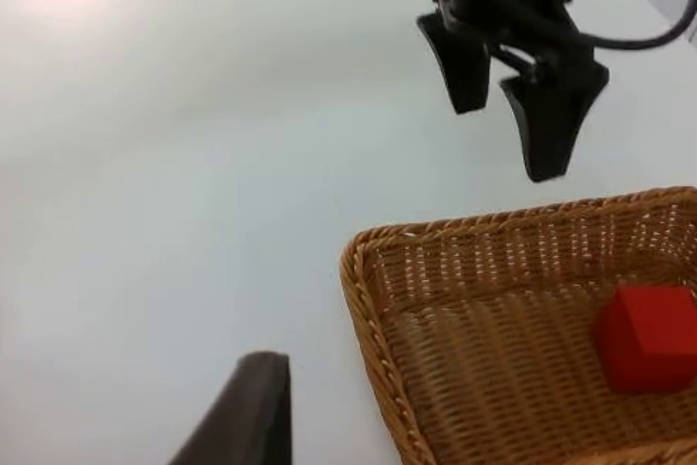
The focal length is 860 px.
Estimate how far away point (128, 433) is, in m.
0.517
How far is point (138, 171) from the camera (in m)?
0.661
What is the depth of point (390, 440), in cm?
53.7
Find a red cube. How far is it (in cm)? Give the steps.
Position in the image: (652, 337)
Endpoints: (655, 286), (655, 391)
Apparent size = 391 - 286 = 105 px
Physical size ≈ 6.7 cm
Distance from the camera = focal length * physical size / apparent size = 860 * 6.7 / 105 = 54.9 cm
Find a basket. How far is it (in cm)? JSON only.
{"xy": [475, 309], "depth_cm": 60.1}
